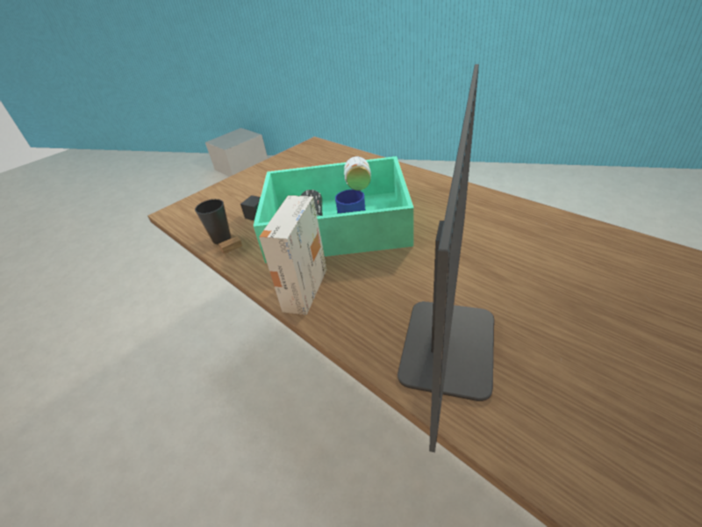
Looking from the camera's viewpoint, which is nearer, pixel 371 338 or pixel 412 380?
pixel 412 380

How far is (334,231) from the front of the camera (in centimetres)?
100.3

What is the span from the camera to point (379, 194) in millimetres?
1268

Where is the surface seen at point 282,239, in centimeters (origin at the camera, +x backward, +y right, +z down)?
(-76.1, -13.3, -4.7)

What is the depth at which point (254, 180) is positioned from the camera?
1.45m

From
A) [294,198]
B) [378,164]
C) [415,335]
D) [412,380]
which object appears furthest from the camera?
[378,164]

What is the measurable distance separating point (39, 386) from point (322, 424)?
139.6 centimetres

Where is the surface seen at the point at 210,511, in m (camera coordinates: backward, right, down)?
(-1.366, -0.488, 0.860)

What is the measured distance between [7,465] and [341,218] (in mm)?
1741

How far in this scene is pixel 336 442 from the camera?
1508 mm

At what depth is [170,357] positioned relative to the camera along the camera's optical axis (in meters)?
1.92

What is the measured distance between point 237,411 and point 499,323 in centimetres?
125.2

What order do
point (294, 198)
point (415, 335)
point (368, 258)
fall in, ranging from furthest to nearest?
point (368, 258) > point (294, 198) > point (415, 335)

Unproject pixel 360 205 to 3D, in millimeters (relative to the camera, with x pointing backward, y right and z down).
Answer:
(-1076, 25, -159)

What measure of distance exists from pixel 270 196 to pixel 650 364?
0.98 metres

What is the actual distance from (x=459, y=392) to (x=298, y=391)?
113.4cm

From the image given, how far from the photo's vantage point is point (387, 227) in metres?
1.00

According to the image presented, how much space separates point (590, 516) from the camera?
1.774 ft

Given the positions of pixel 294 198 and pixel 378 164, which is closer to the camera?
pixel 294 198

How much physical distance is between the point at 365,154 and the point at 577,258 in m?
0.86

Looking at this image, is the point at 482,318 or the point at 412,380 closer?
the point at 412,380

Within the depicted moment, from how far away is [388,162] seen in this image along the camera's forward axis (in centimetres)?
120.3

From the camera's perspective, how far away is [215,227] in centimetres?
110.3
